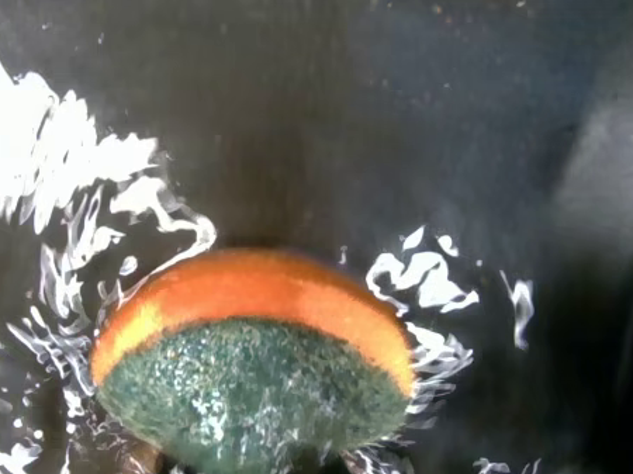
<question>How far from the tips of my gripper is the green-topped orange sponge at column 252, row 352? [cm]</question>
<answer>2.3</answer>
